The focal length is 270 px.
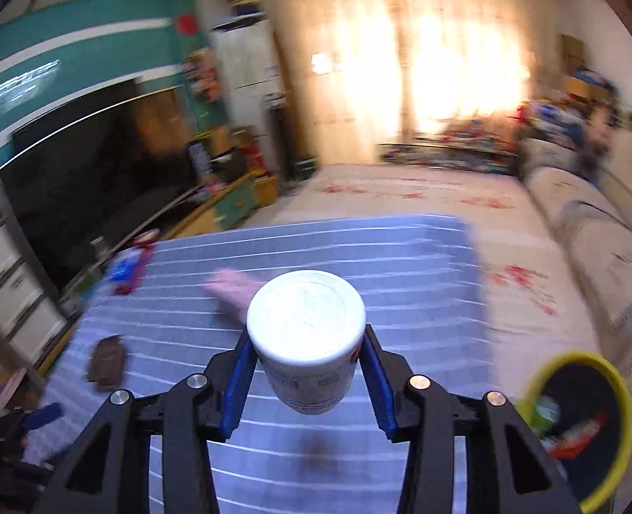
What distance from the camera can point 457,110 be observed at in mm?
2012

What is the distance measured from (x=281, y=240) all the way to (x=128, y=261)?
29.7 cm

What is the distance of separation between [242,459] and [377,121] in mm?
2767

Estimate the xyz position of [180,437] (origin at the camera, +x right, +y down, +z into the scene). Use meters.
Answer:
(-0.034, 0.046, 0.050)

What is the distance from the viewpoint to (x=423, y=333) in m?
0.254

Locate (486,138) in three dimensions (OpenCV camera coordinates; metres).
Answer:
(1.574, -1.098, 1.916)

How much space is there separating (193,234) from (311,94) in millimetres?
1905

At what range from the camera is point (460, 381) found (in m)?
0.202

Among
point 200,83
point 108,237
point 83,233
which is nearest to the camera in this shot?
point 83,233

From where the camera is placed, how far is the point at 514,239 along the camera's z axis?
114.5 cm

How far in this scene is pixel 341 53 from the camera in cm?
204.0

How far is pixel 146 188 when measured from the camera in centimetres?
149.9

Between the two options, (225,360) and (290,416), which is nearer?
(225,360)

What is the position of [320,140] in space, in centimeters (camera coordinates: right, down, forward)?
(5.7, -124.4, 266.1)

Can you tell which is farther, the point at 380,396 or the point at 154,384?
the point at 154,384

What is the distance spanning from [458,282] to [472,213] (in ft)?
4.502

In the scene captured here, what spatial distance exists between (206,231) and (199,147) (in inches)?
26.56

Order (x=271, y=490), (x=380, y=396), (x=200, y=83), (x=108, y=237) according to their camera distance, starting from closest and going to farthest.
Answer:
(x=380, y=396) → (x=271, y=490) → (x=108, y=237) → (x=200, y=83)

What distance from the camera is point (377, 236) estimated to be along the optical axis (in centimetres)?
37.8

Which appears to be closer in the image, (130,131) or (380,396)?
(380,396)

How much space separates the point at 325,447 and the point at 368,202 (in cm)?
163.6

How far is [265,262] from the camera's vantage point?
15.37 inches

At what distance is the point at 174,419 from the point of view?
0.181 ft
